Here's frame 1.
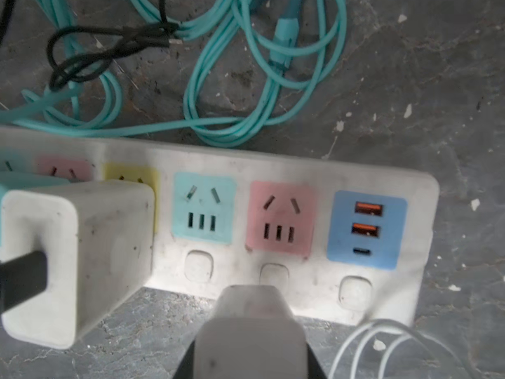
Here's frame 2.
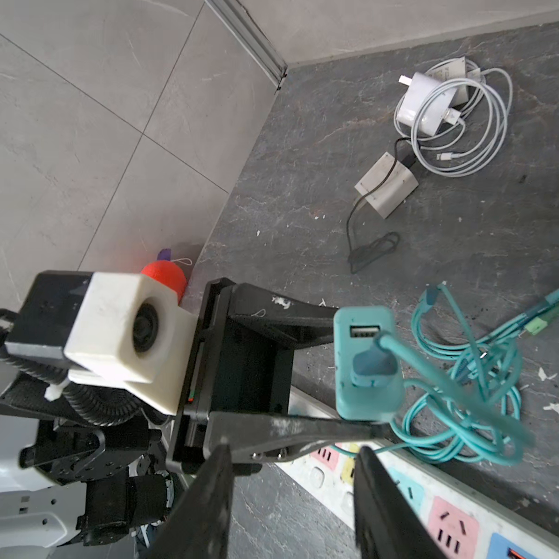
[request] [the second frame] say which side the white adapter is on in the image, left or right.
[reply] right
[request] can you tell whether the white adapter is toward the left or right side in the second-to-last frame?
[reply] left
